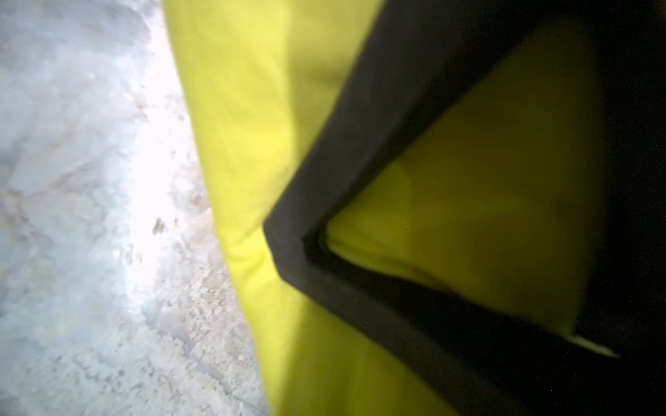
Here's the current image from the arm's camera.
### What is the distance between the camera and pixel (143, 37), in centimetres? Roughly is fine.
8 centimetres

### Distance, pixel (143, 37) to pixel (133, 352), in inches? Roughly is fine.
4 inches

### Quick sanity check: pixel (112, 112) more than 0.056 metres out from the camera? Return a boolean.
true

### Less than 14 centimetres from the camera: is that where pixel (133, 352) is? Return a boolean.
true

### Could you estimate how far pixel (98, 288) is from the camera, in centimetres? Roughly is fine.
9 centimetres

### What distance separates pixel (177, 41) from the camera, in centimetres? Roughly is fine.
8 centimetres

